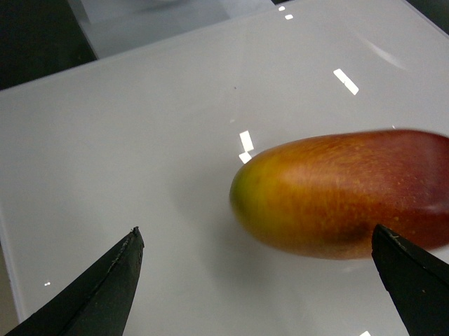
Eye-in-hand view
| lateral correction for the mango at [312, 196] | Right |
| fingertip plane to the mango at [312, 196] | 0.6 in |
